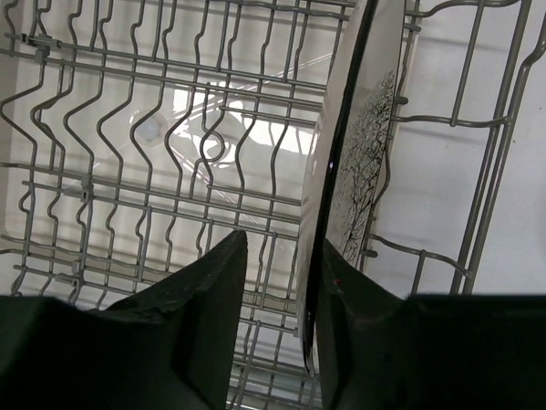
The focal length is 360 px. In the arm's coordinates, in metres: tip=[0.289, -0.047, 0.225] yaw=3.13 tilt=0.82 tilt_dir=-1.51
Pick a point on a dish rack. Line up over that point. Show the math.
Dish rack: pixel (160, 102)
Spot straight below the gripper: (302, 206)
Offset right in the picture ≈ -0.129 m
Offset up in the picture ≈ 0.094 m
Picture right, in the arm's axes = (cos(yaw), sin(yaw)) = (cos(3.13), sin(3.13)) = (-1.000, 0.012)
Picture up, in the arm's axes = (-sin(yaw), cos(yaw)) = (-0.012, -1.000)
Move = offset right × picture right + offset up × picture up = -0.129 × (-1.000, 0.012) + 0.094 × (-0.012, -1.000) = (0.128, -0.096) m
Target = tip + move = (0.289, -0.047) + (0.128, -0.096) = (0.417, -0.143) m
Length of the move = √(0.128² + (-0.096)²) = 0.160 m
Lined up before moving (within 0.02 m)? 0.160 ≥ 0.02, so no
